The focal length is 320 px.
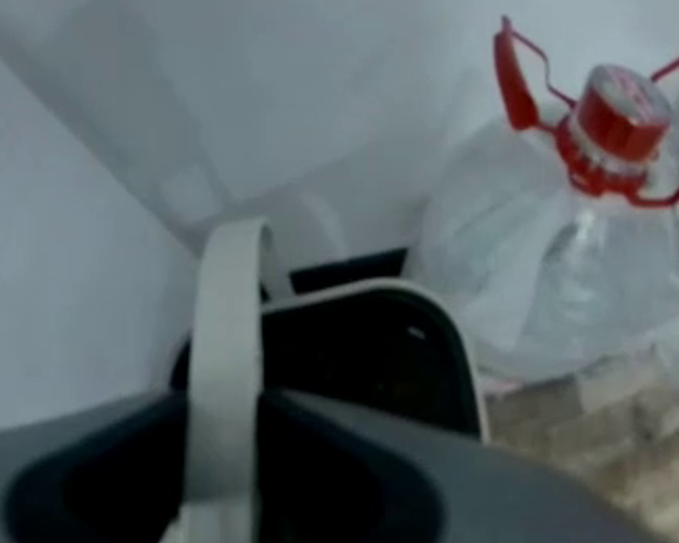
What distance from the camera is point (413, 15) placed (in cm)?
21.9

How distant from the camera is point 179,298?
1.196 ft

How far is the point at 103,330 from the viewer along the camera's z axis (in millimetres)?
225

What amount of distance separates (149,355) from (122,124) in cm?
24.4

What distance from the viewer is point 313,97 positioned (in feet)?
0.883

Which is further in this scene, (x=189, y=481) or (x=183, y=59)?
(x=183, y=59)

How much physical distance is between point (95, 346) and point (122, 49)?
25.6 cm

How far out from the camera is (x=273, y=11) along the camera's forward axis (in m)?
0.189

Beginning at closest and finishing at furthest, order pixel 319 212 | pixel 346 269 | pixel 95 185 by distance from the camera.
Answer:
pixel 95 185, pixel 319 212, pixel 346 269

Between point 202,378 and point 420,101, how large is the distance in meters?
0.316

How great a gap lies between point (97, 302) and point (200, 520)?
229 mm

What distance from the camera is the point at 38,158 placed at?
158 mm

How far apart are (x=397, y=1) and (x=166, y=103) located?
21.2cm

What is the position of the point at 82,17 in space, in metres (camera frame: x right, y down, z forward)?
(-0.170, -0.190, 0.135)

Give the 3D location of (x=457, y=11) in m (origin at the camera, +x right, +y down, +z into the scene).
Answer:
(0.113, -0.202, 0.221)

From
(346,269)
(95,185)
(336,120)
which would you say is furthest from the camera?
(346,269)

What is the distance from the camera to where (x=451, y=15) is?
22.4 centimetres

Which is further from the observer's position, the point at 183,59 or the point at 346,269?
the point at 346,269

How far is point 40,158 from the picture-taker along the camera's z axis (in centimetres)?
16.0

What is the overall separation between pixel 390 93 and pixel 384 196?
16.0 centimetres

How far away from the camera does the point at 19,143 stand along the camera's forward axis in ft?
0.458

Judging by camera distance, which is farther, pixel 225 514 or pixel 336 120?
pixel 336 120

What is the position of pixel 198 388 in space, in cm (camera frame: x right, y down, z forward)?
(-4.2, 3.8, 8.9)
